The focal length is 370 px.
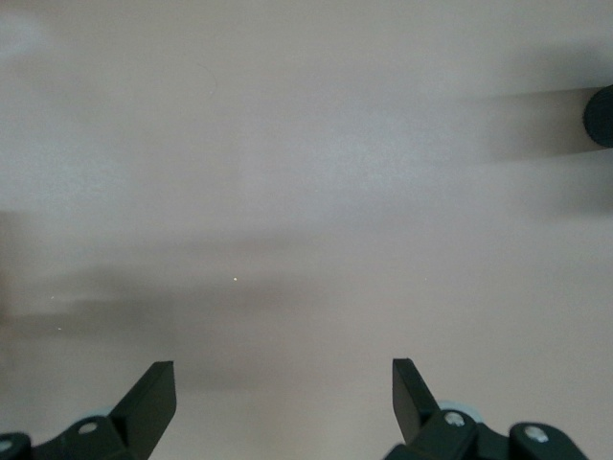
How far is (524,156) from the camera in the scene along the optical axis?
1.884ft

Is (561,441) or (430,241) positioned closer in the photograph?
(561,441)

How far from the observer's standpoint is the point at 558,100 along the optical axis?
1.848ft

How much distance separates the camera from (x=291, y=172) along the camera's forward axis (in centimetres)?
58.6

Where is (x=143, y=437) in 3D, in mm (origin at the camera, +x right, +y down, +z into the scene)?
(-55, 68, 122)

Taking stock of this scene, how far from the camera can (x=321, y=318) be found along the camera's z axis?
61.1 cm

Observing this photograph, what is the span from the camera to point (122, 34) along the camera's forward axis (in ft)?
1.866

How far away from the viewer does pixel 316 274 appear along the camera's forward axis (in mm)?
603

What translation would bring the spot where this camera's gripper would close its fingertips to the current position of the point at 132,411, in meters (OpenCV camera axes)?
(-0.044, -0.004, -0.049)

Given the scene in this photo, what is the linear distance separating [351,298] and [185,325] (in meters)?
0.280

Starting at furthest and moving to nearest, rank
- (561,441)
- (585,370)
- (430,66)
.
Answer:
(585,370) > (430,66) > (561,441)

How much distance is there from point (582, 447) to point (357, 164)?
611 millimetres

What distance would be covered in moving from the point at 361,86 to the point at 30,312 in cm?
66.3

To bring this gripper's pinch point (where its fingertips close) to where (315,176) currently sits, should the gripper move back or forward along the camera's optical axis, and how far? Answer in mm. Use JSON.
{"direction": "forward", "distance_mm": 422}

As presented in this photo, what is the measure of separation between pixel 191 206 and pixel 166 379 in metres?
0.479

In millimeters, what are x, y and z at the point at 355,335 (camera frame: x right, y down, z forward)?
(77, 173, 613)

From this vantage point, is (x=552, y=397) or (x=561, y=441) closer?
(x=561, y=441)

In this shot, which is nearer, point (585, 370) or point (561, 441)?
point (561, 441)

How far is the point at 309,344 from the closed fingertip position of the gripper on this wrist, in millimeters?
470

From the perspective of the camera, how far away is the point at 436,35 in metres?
0.558

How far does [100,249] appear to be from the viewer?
23.92 inches

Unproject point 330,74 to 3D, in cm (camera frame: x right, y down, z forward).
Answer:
(3.4, -24.2, 56.8)

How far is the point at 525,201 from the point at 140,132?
24.39 inches

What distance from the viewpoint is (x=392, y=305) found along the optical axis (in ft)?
1.987

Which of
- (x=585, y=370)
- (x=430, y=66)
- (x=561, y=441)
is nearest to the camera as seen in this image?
(x=561, y=441)

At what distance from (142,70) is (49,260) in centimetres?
34.7

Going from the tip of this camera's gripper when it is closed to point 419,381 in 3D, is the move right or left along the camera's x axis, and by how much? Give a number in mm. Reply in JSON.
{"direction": "right", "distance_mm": 49}
